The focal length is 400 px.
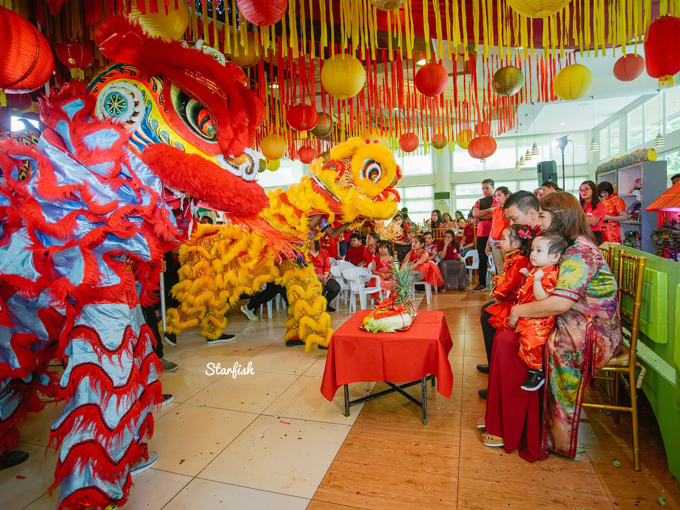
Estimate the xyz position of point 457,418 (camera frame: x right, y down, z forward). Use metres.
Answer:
(0.67, 0.93, 2.28)

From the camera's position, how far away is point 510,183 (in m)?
15.0

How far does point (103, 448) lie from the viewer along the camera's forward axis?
4.71 ft

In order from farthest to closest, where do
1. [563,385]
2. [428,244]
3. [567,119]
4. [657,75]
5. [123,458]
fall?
[567,119]
[428,244]
[657,75]
[563,385]
[123,458]

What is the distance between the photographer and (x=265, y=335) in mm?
4165

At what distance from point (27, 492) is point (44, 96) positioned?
65.9 inches

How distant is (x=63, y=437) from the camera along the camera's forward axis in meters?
1.42

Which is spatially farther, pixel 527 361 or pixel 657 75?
pixel 657 75

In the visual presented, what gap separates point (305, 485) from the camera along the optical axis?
175 cm

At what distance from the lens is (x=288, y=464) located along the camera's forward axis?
1904 mm

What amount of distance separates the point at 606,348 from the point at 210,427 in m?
2.07

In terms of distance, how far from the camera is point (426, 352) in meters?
2.16

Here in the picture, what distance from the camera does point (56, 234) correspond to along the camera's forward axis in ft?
4.61

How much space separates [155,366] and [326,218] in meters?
1.90

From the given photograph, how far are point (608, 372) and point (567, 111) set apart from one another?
11368 mm

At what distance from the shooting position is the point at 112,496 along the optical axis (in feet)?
4.78

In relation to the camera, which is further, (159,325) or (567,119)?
(567,119)

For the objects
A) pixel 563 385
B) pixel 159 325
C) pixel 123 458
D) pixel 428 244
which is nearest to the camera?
pixel 123 458

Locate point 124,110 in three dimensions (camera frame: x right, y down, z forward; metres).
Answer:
(-0.84, -0.56, 1.59)

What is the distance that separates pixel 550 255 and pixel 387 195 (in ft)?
5.52

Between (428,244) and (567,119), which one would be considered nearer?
(428,244)

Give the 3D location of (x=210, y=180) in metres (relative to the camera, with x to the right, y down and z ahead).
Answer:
(-0.51, -0.29, 1.59)

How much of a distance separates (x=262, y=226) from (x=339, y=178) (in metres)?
1.51
